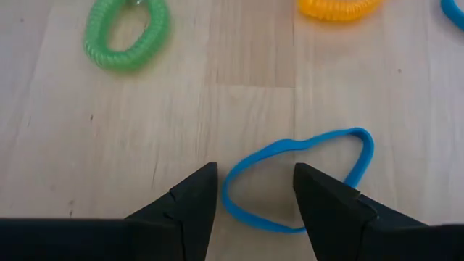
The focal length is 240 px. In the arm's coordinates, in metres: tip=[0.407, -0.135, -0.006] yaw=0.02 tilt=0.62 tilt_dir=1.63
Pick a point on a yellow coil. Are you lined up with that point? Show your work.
Yellow coil: at (342, 14)
Where the gripper would land, going straight down: (255, 173)
Error right in the image: about 0.047 m
Error up in the image: about 0.079 m
Image right, in the arm's axes = (cos(yaw), sin(yaw)) = (cos(0.02), sin(0.02)) = (1.000, 0.020)
Image up, in the arm's axes = (-sin(yaw), cos(yaw)) = (-0.020, 1.000)
Move = error right * image right + error up * image up = 0.047 * (1.000, 0.020) + 0.079 * (-0.020, 1.000) = (0.045, 0.080) m
New position = tip + move = (0.407, -0.135) + (0.045, 0.080) = (0.452, -0.055) m
Length of the move = sqrt(0.045^2 + 0.080^2) = 0.092 m
Lined up (within 0.02 m)? 0.092 >= 0.02, so no
